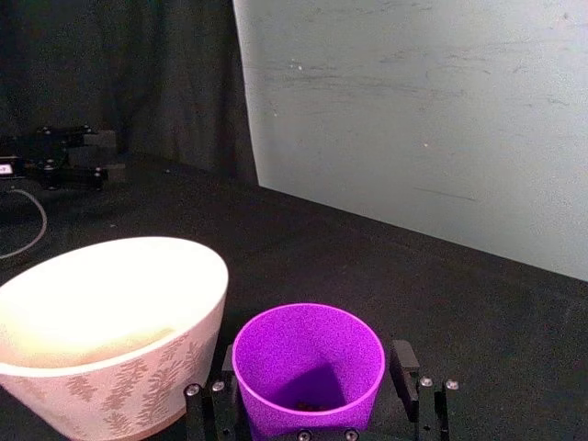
[request] Which one's further back, the surface at column 198, row 396 or the surface at column 496, row 107?
[reply] Looks like the surface at column 496, row 107.
[request] Would the surface at column 58, row 417 be farther from the viewpoint than the surface at column 450, row 406?
[reply] yes
[request] How far is it from the surface at column 198, row 396 over to the surface at column 87, row 23?
[reply] Looks like 85.9cm.
[request] Does the surface at column 353, row 367 appear deeper in the image than the surface at column 87, row 23?
[reply] no
[request] What depth does the camera see the surface at column 387, row 322 at?
[reply] It's about 29.5cm away.
[request] The surface at column 450, row 406 is how far from the surface at column 496, row 107?
[reply] Roughly 60.2cm.
[request] Distance from the surface at column 353, row 367 to the surface at column 58, row 417?
[reply] approx 14.2cm
